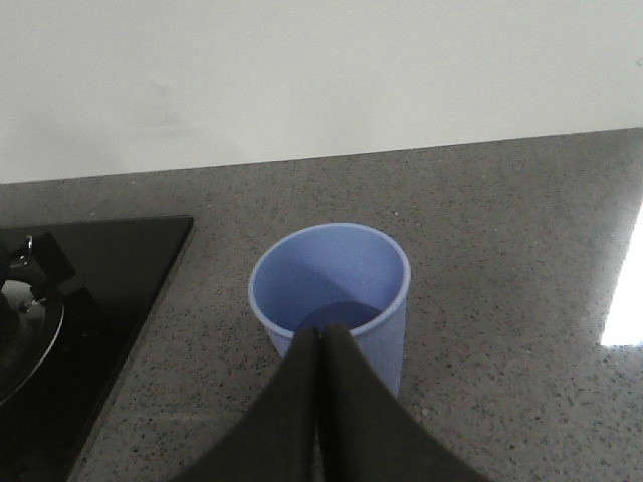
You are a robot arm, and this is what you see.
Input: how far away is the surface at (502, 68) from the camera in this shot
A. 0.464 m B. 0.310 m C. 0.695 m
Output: A
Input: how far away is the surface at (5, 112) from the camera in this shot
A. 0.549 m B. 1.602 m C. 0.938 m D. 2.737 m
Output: A
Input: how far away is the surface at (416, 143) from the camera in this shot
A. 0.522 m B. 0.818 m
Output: A
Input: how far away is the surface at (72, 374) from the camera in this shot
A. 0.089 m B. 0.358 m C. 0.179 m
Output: B
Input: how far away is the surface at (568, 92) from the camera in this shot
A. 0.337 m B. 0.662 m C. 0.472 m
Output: C
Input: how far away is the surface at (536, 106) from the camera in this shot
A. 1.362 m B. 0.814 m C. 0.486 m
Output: C
